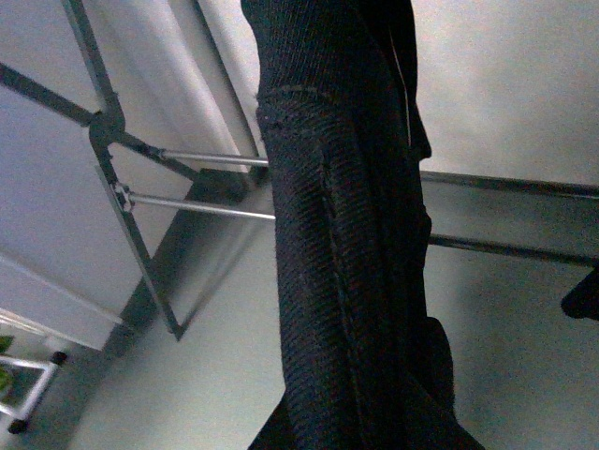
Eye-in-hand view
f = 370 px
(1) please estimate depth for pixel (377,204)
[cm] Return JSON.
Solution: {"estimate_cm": 7.2}
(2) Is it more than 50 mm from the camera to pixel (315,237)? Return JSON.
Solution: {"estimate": true}
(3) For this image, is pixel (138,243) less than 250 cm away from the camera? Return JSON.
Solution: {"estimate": true}
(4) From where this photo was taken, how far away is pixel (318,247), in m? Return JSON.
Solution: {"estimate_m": 0.067}
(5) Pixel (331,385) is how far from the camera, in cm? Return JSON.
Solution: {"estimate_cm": 6.2}
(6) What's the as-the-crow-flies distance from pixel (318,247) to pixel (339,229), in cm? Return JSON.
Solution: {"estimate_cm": 0.5}
